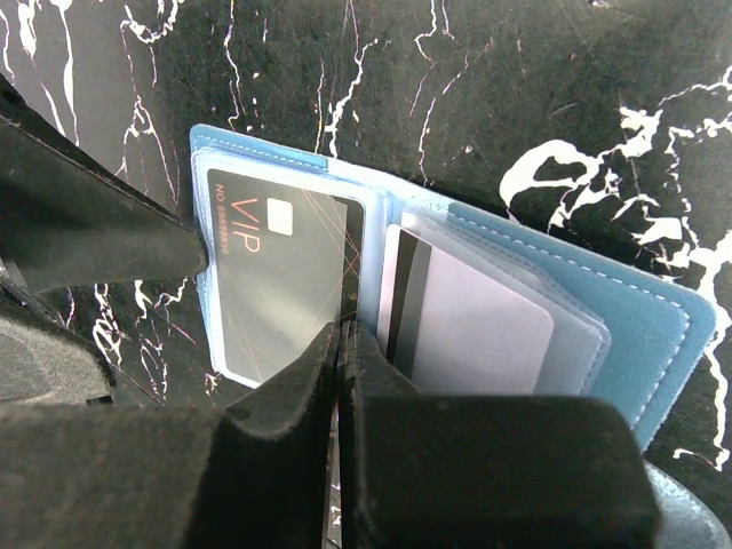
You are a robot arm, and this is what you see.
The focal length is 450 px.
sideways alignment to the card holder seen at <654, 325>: right by 7 cm
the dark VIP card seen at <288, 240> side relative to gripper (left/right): left
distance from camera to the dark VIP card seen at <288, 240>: 14 cm
